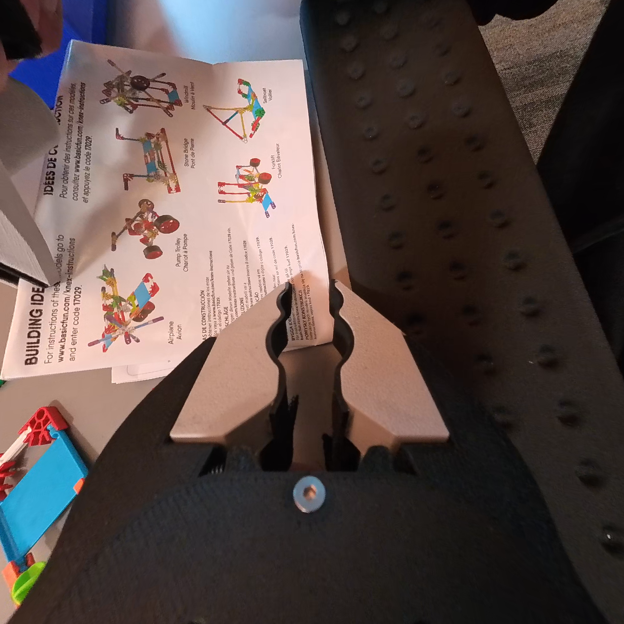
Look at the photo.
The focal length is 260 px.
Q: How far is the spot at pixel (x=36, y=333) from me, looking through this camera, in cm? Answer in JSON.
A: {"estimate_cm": 11.1}
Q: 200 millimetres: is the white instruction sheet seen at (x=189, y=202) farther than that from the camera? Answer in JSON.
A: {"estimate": false}
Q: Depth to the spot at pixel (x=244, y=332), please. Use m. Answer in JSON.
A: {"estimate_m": 0.096}
